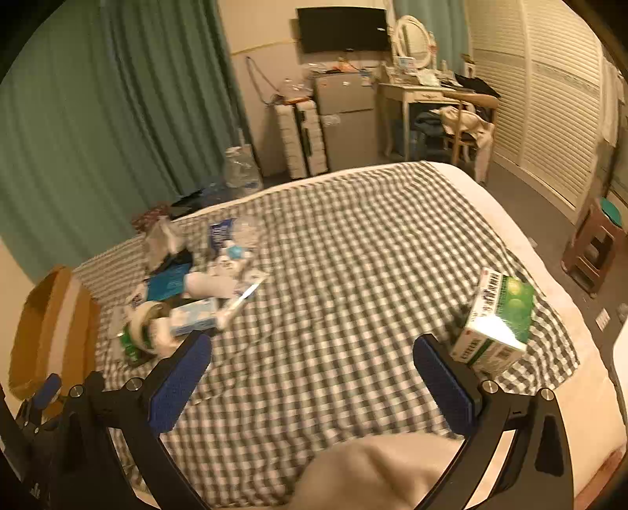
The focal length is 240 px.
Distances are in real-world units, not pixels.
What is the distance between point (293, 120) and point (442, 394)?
1608mm

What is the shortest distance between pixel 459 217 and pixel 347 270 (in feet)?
0.773

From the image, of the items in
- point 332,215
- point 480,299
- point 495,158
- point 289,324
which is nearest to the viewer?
point 480,299

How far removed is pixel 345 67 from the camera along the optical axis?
1.329m

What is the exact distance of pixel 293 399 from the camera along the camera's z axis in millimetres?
237

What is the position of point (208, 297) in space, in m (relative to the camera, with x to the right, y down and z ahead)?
(-0.155, 0.050, 0.330)

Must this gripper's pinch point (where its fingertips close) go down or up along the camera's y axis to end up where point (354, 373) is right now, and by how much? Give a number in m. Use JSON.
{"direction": "down", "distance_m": 0.086}

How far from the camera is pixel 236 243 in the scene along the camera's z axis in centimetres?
36.9

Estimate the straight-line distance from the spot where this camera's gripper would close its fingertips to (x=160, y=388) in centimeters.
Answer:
8.7

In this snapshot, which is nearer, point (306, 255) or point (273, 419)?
point (273, 419)

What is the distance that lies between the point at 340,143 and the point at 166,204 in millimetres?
1397

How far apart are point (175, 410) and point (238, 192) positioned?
5.249 feet

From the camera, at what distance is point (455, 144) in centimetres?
111.5

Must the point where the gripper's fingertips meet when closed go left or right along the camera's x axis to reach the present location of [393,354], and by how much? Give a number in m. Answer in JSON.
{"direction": "right", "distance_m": 0.090}

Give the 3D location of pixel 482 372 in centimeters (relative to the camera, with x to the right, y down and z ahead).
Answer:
(19.4, 12.6, 20.8)

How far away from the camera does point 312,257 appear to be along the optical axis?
14.75 inches

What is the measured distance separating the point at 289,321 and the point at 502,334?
24.9cm

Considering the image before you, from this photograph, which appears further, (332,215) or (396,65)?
(396,65)

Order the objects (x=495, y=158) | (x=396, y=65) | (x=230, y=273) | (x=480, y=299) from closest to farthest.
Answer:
(x=480, y=299) < (x=230, y=273) < (x=396, y=65) < (x=495, y=158)

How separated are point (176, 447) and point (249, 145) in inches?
77.50

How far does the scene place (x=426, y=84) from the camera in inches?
49.78

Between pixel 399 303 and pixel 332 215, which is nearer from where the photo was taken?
pixel 399 303

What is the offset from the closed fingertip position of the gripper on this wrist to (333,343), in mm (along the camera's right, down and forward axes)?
(22, 59, 149)

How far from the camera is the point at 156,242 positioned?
36.8 cm

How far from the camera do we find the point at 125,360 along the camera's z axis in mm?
293

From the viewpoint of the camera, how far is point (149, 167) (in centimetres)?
154.1

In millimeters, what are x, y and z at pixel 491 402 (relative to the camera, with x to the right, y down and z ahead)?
(57, 45, 52)
